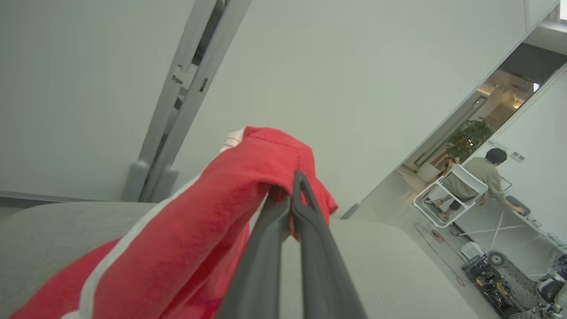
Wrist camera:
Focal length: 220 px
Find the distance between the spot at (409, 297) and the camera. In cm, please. The spot at (409, 297) sits about 48.2 cm away.
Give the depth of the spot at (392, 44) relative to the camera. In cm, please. 60.1 cm, roughly.
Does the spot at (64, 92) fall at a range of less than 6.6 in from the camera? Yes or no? No
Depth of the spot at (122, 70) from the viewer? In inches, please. The spot at (122, 70) sits about 16.3 in away.
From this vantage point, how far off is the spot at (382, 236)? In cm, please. 66.0 cm, roughly.
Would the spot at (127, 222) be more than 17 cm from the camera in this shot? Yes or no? Yes
